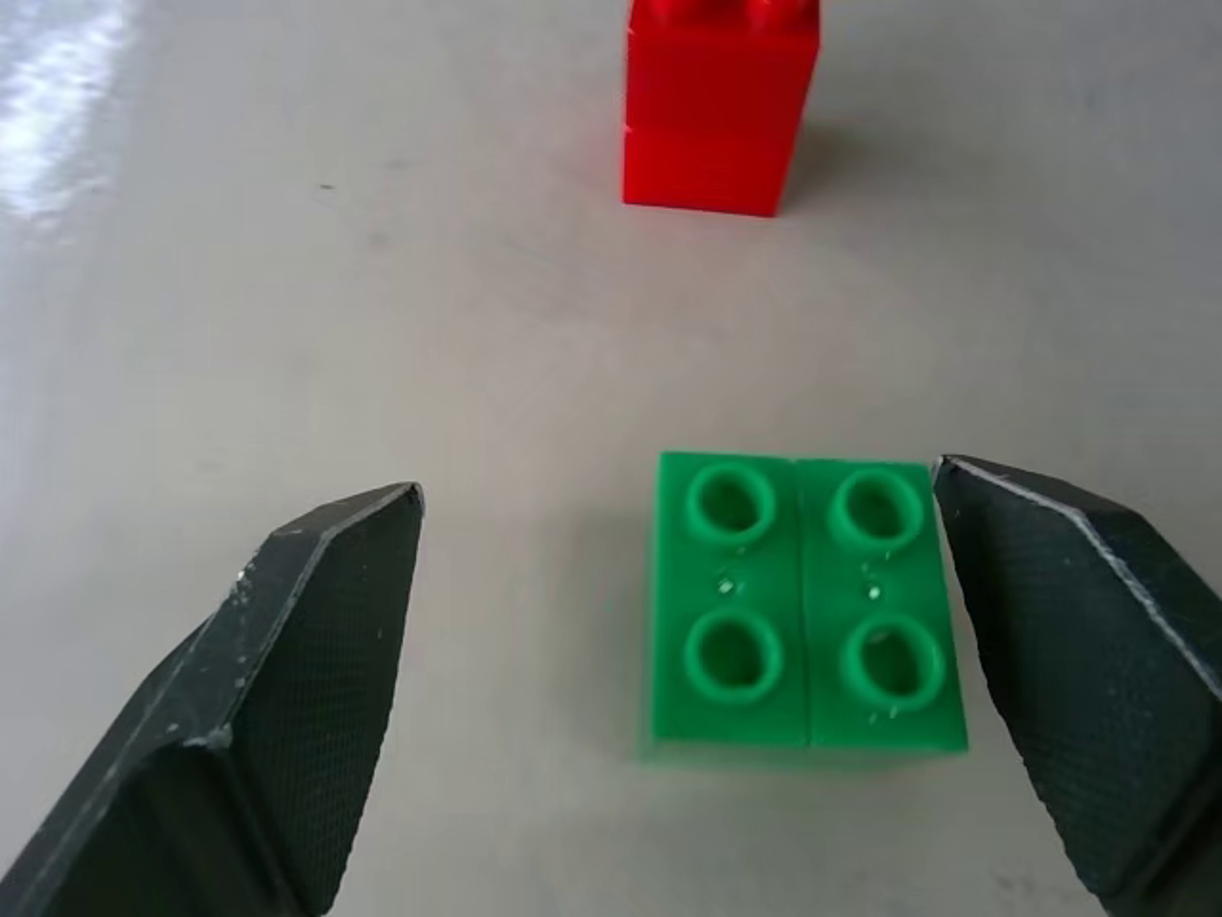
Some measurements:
A gripper closing on the green cube at (802, 625) needs an opening of about 3.3 centimeters.
